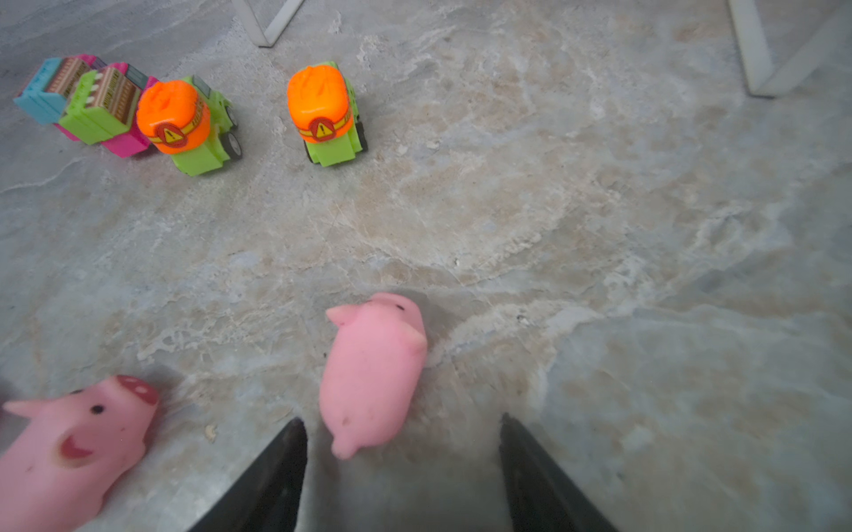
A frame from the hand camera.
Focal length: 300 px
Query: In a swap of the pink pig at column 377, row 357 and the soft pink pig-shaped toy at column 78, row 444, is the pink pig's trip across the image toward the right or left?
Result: left
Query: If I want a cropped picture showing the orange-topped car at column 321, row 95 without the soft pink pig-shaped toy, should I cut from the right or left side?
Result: left
